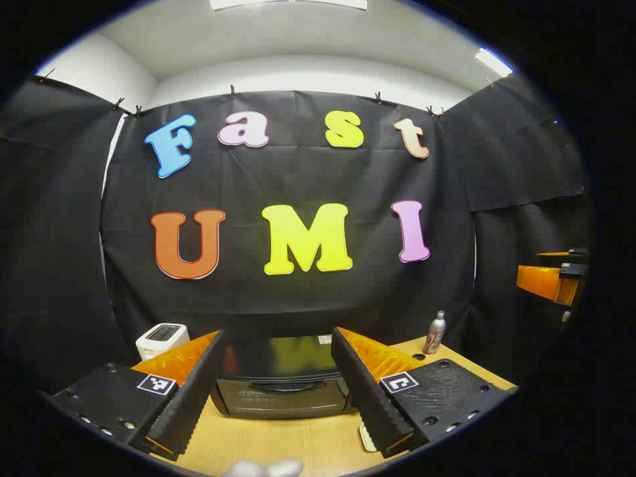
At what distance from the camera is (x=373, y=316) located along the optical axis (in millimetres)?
759

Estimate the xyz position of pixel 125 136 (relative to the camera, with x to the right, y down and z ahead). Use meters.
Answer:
(-0.876, -0.582, 0.568)

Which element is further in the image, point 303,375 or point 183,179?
point 183,179

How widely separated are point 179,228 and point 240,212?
24.1 centimetres

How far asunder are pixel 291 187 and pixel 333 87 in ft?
2.395

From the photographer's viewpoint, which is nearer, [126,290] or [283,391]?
[283,391]

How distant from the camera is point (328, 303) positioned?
729 mm

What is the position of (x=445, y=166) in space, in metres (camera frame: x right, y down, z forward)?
(0.641, -0.391, 0.844)

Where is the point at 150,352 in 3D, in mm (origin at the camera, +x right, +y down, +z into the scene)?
(-408, 335, 334)

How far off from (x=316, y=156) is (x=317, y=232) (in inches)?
13.50

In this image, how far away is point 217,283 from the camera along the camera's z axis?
658 mm

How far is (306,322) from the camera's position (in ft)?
2.307

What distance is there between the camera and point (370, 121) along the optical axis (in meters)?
0.853

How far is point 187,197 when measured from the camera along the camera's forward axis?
663 millimetres

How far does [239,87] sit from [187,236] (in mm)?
878

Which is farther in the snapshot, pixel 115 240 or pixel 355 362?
pixel 115 240

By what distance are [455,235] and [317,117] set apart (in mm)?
854

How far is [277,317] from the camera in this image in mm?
686

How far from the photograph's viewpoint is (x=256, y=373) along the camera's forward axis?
0.307 meters

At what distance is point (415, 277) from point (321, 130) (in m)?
0.794

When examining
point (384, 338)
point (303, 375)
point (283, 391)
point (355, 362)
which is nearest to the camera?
point (355, 362)

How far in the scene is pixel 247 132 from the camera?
0.727m

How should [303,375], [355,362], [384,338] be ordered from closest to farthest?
1. [355,362]
2. [303,375]
3. [384,338]
